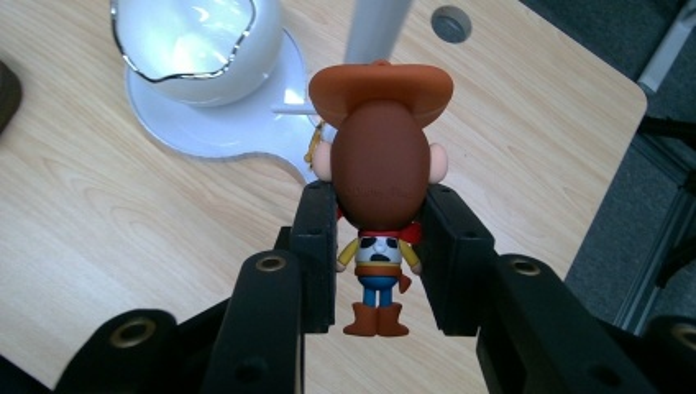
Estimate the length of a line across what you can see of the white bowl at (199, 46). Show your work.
Real size: about 12.2 cm
Edges: (122, 53), (278, 53)
Apparent size = 278 - 122 = 156 px
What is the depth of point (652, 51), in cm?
125.4
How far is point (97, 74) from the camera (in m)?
0.342
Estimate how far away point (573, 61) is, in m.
0.425
